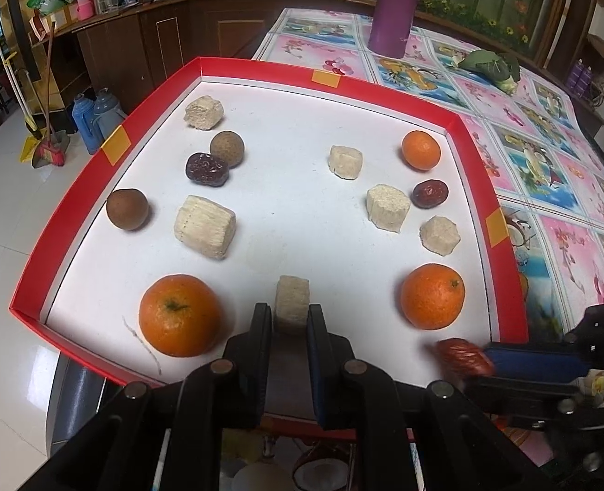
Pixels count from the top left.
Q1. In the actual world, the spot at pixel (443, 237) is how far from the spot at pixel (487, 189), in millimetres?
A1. 67 millimetres

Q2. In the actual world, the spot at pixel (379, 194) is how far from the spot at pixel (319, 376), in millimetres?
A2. 114 millimetres

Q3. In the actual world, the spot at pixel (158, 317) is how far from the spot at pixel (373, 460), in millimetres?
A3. 85 millimetres

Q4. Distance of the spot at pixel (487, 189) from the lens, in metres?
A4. 0.176 metres

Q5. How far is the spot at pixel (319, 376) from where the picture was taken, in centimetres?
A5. 7.8 centimetres

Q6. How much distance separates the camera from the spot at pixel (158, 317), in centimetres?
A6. 9.4 centimetres

